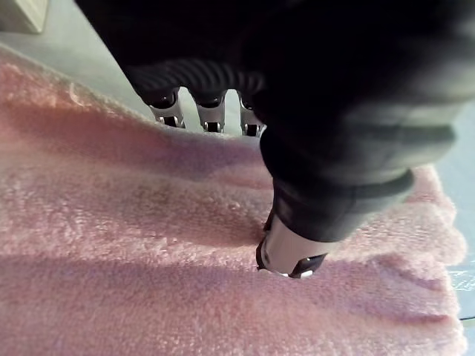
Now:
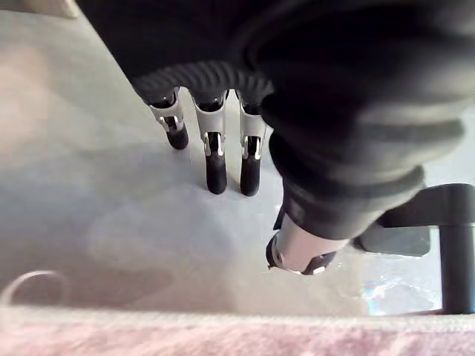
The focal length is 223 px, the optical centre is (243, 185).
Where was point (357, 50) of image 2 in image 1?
on the gripper
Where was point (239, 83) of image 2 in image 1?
on the gripper
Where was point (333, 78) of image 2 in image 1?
on the gripper
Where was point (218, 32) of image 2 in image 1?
on the gripper
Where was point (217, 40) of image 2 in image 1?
on the gripper
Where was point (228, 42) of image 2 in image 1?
on the gripper
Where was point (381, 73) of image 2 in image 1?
on the gripper
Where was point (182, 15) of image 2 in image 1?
on the gripper
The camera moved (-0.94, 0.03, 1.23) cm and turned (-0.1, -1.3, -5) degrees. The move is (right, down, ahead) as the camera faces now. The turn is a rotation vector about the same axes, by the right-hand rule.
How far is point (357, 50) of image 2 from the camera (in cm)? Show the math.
Match in image 1: it moves with the camera, so can't triangulate
Estimated depth ≈ 4.3 cm
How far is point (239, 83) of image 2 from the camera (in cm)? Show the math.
Match in image 1: it moves with the camera, so can't triangulate
Estimated depth ≈ 7.0 cm
